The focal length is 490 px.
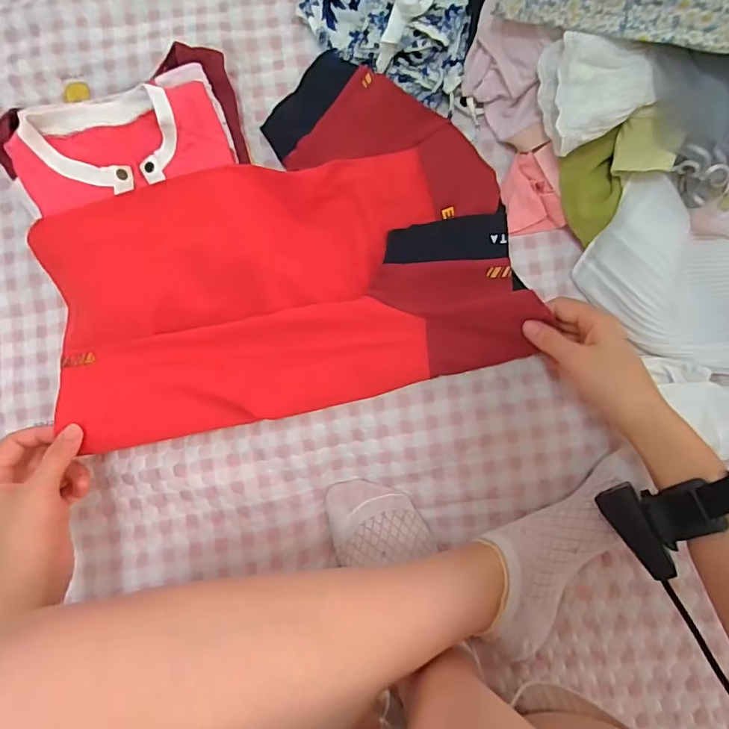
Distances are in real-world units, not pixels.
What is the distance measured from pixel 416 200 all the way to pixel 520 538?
32.2 cm

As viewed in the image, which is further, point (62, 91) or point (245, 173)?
point (62, 91)

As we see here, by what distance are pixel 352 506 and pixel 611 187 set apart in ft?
1.217

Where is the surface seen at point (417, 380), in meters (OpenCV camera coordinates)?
(0.049, 0.015, 0.462)

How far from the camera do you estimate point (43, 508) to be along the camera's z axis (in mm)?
363

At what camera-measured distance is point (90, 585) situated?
450mm

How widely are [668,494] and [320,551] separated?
0.301 metres

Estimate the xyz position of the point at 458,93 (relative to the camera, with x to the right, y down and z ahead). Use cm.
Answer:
(9.3, -26.9, 49.1)

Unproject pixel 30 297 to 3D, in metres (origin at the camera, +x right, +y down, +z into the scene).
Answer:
(-0.324, -0.065, 0.481)

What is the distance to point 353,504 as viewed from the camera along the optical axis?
0.477m

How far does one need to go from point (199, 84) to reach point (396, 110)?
18.2 centimetres

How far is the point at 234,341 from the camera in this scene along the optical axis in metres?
0.447

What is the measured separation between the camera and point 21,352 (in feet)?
1.562

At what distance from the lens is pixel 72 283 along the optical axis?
0.445m

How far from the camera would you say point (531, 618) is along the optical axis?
41.9 centimetres

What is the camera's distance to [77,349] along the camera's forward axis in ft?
1.486

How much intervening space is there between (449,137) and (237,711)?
0.473 meters

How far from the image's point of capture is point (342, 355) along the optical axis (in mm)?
465

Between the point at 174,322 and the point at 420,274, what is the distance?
23.0 centimetres

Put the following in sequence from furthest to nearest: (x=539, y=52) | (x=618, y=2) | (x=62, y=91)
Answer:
(x=62, y=91) → (x=539, y=52) → (x=618, y=2)

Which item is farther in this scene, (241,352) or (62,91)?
(62,91)

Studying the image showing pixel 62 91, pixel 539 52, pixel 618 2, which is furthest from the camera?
pixel 62 91

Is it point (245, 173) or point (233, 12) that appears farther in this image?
point (233, 12)
